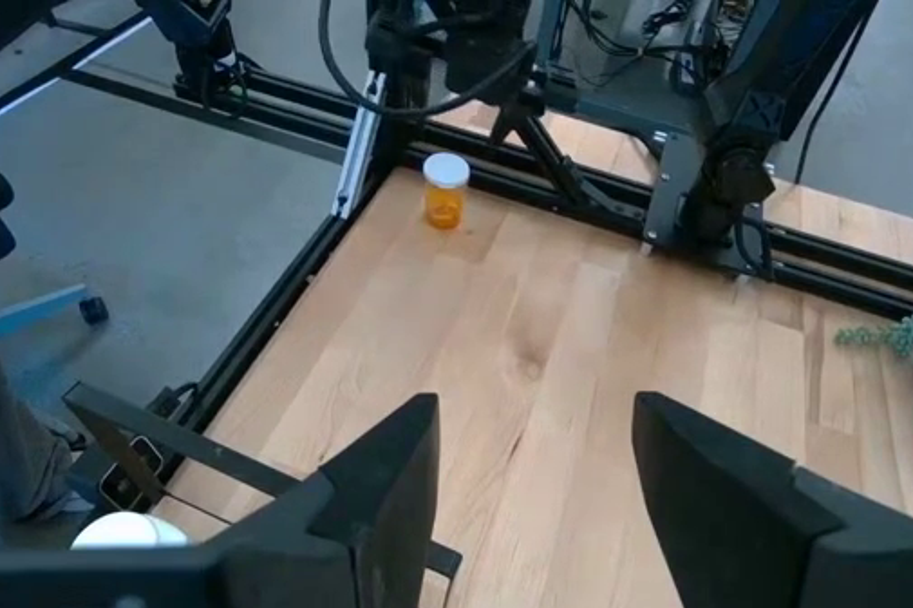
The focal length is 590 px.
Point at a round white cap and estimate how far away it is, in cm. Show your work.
Location: (445, 169)
Opposite edges: (423, 170), (469, 170)
Apparent size = 469 − 423 = 46 px
Physical size ≈ 4.5 cm
Distance from the camera = focal length × physical size / apparent size = 590 × 4.5 / 46 = 57.7 cm
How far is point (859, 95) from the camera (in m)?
2.632
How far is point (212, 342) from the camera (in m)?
1.453
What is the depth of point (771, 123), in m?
0.518
